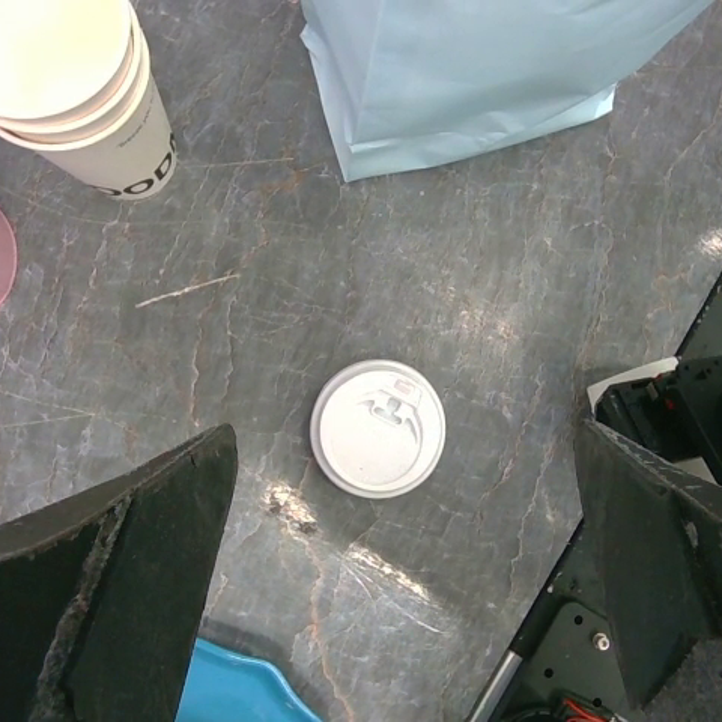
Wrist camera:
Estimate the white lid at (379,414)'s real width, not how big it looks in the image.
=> 3.4 in
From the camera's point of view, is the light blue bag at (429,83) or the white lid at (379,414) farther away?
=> the white lid
